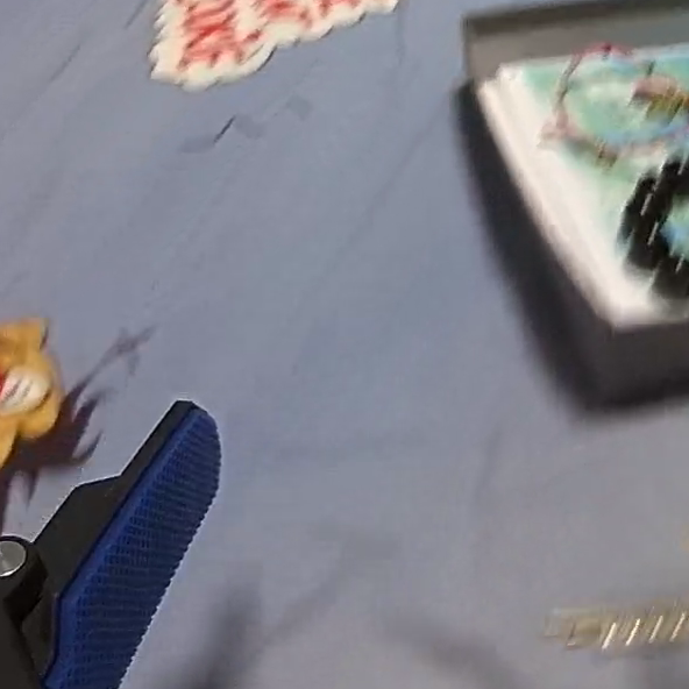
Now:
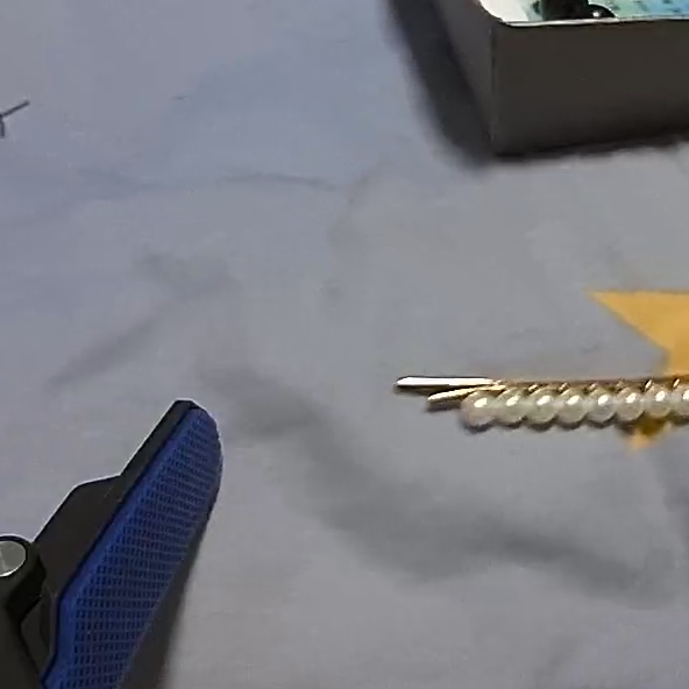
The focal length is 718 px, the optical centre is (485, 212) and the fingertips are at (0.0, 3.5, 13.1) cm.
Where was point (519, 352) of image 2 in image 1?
[632, 588]
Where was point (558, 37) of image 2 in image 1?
[658, 331]
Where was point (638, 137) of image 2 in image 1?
out of view
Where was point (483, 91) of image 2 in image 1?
[587, 347]
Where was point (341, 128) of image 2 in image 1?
[462, 378]
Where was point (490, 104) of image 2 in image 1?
[598, 371]
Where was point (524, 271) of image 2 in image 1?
[633, 520]
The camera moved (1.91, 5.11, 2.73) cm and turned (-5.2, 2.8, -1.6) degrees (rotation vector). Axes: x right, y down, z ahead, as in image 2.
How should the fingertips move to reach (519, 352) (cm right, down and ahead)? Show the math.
Same point in image 1: (632, 588)
Lens distortion: too large to triangulate
Estimated depth ≈ 13.3 cm
Right of the camera = (x − centre x) × depth / focal length = (519 − 485) × 13.3 / 718 = 0.6 cm
Down from the camera = (y − centre y) × depth / focal length = (352 − 212) × 13.3 / 718 = 2.6 cm
From the fingertips = (right, down, depth) − fingertips = (0.6, 2.6, 13.3) − (0.0, 3.5, 13.1) = (0.6, -0.9, 0.2) cm
Between the fingers? yes
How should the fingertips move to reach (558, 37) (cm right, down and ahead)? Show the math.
Same point in image 1: (658, 331)
Lens distortion: small
Corrected for the turn = (658, 331) rotated by (5.2, -2.8, 1.6) degrees = (617, 268)
Shift in y = 268 − 37 = 231 px
Pixels from centre = 268 − 212 = 56 px
Depth = (focal length × move down − pixels from centre × move ahead) / shift = (718 × 5.11 − 56 × 2.73) / 231 = (3668.98 − 152.88) / 231 = 3516.1 / 231 = 15.2 cm
Right of the camera = (x − centre x) × depth / focal length = (558 − 485) × 15.2 / 718 = 1.5 cm
Down from the camera = (y − centre y) × depth / focal length = (37 − 212) × 15.2 / 718 = -3.7 cm
From the fingertips = (right, down, depth) − fingertips = (1.5, -3.7, 15.2) − (0.0, 3.5, 13.1) = (1.5, -7.2, 2.1) cm
Between the fingers? no
